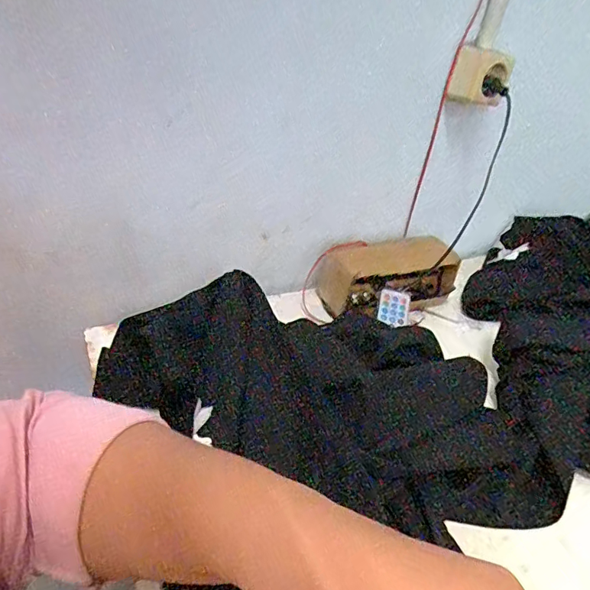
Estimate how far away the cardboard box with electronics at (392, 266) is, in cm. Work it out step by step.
Edge pixels: (313, 283), (458, 268)
Real span ~ 20.3 cm
Span in the image = sqrt((458 - 313)**2 + (283 - 268)**2) = 146 px
Focal length ~ 460 px
Depth = focal length * real span / span in the image = 460 * 20.3 / 146 = 64.0 cm
